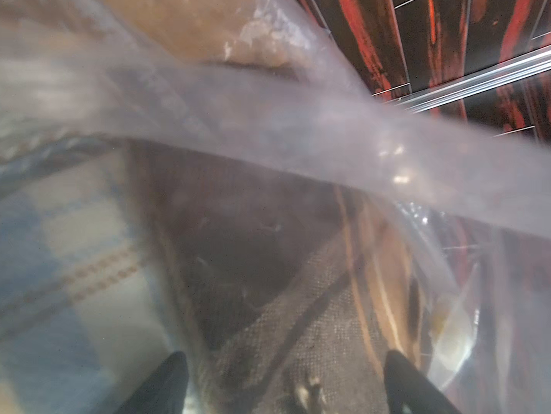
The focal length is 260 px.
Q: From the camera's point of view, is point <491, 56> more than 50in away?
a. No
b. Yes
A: a. No
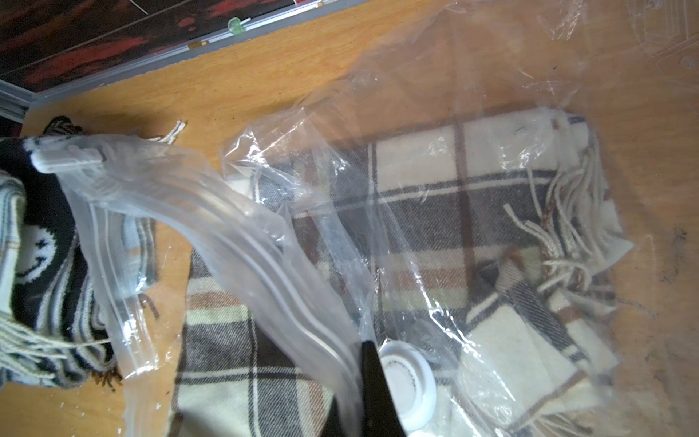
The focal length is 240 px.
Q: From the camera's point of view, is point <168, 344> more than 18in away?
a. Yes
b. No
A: b. No
